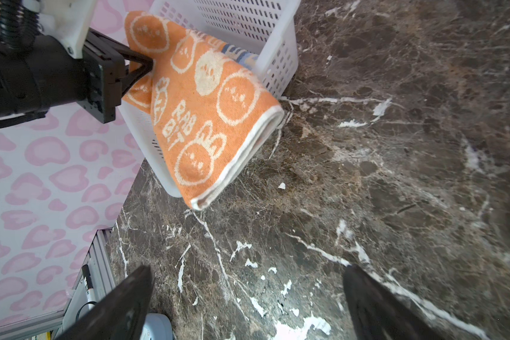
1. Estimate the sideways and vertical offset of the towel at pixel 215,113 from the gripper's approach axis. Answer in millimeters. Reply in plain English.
The alignment correction needed for the towel at pixel 215,113 in gripper coordinates is 31mm to the left and 35mm up.
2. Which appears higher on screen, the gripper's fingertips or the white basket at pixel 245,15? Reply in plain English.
In the image, the white basket at pixel 245,15 appears higher than the gripper's fingertips.
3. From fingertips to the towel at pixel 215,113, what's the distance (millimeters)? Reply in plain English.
Measured from the fingertips, the towel at pixel 215,113 is 156mm away.
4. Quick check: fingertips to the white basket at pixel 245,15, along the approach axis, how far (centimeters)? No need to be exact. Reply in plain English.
The forward offset of the white basket at pixel 245,15 from the gripper's fingertips along the tool axis is 30cm.
